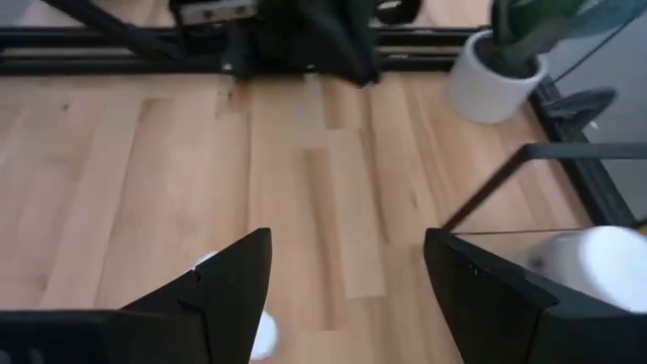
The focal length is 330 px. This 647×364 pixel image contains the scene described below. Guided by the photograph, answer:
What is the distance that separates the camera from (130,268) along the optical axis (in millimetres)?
313

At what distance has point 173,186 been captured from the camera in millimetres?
359

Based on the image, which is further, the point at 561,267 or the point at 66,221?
the point at 66,221

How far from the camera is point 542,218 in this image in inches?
14.59

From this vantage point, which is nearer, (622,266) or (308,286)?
(622,266)

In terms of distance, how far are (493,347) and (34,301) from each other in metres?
0.38

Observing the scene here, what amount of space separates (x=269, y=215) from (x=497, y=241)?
226 millimetres

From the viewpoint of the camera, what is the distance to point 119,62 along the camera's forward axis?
423 mm

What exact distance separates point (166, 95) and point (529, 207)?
46.5 centimetres

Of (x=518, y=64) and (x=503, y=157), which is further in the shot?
(x=503, y=157)

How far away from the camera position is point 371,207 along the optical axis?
0.36m

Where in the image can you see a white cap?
(261, 333)

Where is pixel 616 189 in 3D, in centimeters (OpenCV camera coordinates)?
(33.2, 0.6, 36.8)

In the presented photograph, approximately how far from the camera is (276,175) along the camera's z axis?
375 millimetres

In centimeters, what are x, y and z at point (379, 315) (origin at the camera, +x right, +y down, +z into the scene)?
(5.3, 12.4, 30.9)

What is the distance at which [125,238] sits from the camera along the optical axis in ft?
1.07

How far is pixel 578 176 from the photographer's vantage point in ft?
1.27

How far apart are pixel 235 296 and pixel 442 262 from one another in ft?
0.19
